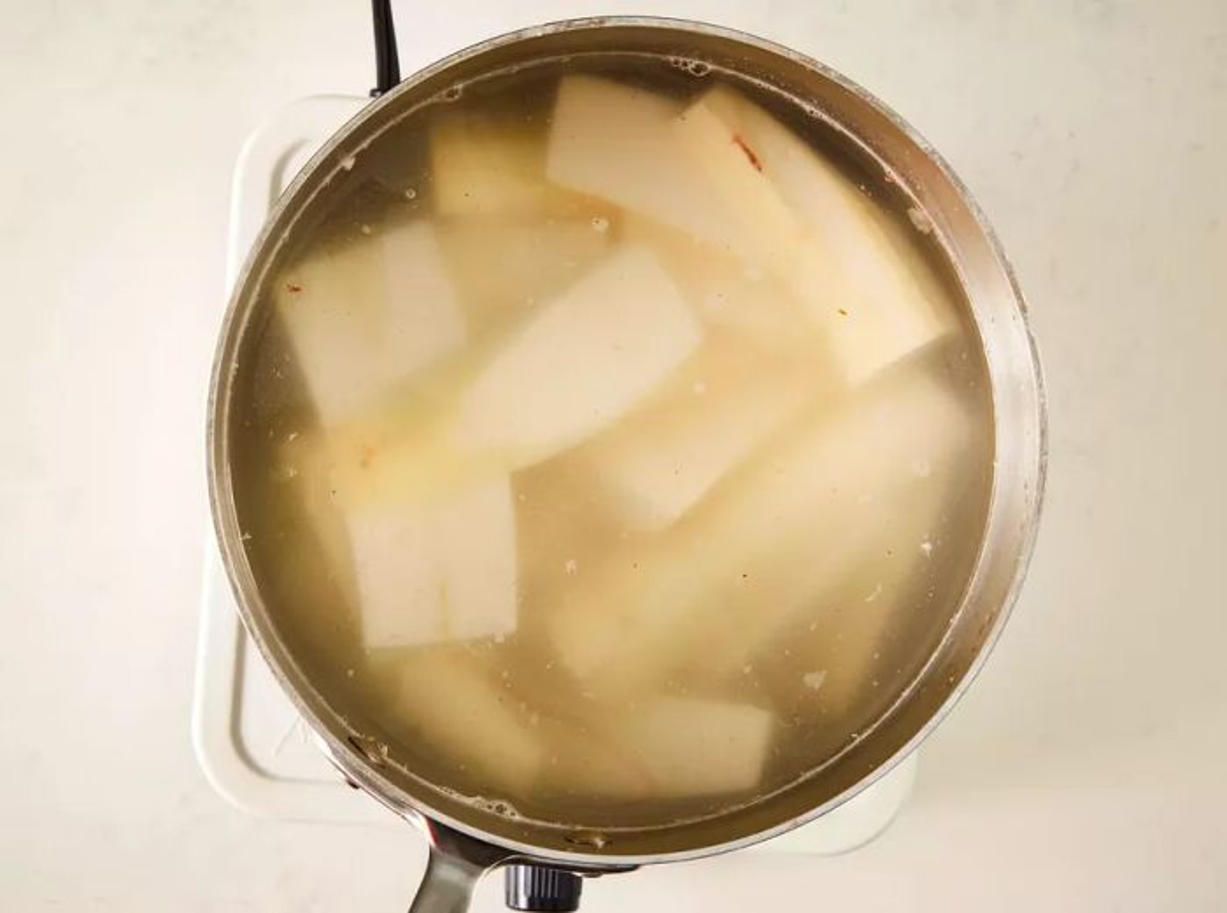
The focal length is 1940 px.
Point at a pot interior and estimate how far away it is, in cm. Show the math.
Position in the image: (407, 195)
Opposite edges: (218, 433), (1038, 475)
Span in pixels = √((1038 - 218)² + (475 - 433)²) = 821 px
True span ≈ 24.0 cm
Distance = focal length · true span / span in pixels = 1940 · 24.0 / 821 = 56.7 cm
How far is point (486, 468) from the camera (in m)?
0.569
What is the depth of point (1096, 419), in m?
0.661
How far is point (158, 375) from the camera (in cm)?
65.5
